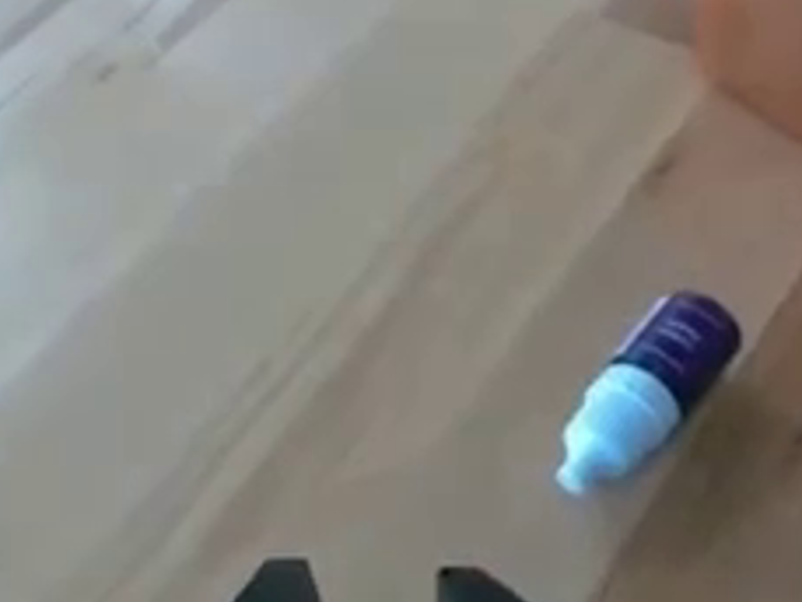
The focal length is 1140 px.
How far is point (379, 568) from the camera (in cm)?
22.5
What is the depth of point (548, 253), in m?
0.26
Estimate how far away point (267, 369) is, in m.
0.26
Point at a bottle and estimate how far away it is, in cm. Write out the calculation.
Pixel: (667, 365)
Edges: (607, 367), (678, 424)
Span in the image = sqrt((678 - 607)^2 + (424 - 367)^2) = 91 px
Actual span: about 1.8 cm
Depth = focal length * actual span / span in the image = 1140 * 1.8 / 91 = 22.5 cm
